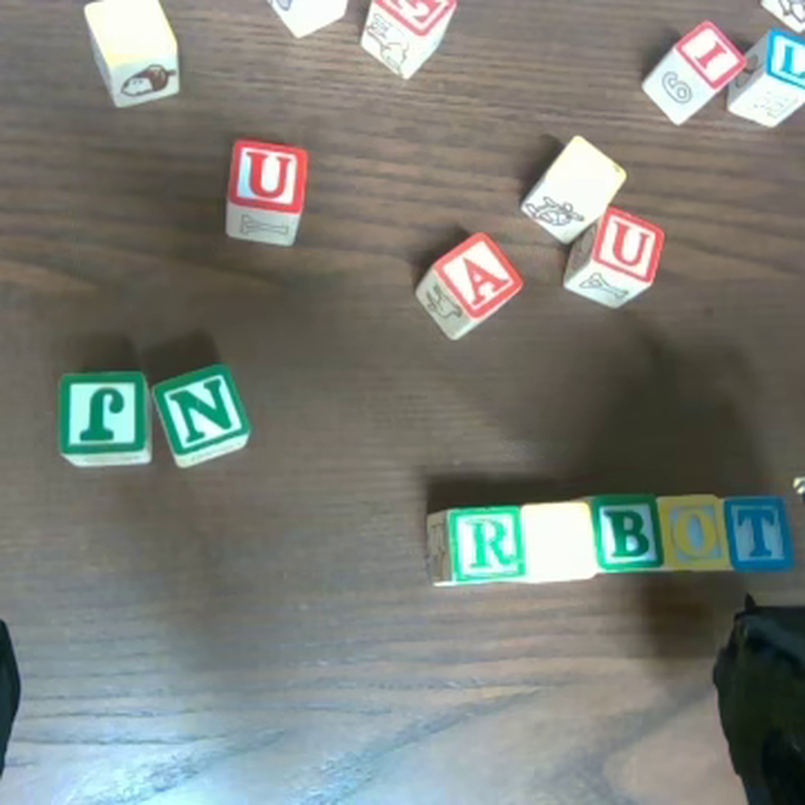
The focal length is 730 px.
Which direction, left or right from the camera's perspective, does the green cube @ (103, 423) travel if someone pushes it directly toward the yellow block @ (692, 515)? Right
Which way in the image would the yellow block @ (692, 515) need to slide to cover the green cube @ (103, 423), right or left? Left
